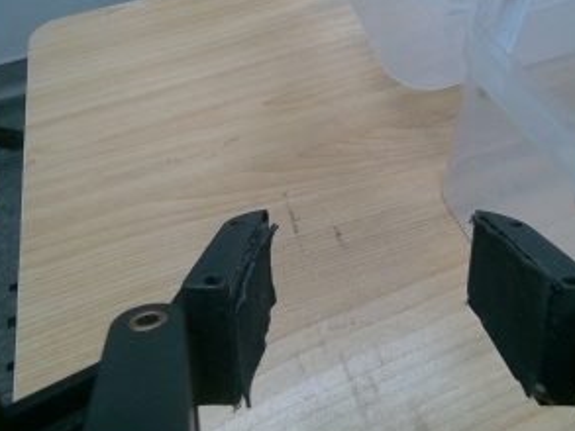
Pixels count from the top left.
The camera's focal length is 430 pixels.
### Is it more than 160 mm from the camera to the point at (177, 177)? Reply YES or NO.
YES.

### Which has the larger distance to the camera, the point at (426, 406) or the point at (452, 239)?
point at (452, 239)

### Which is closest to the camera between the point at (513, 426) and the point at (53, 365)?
point at (513, 426)

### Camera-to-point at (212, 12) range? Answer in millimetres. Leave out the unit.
372

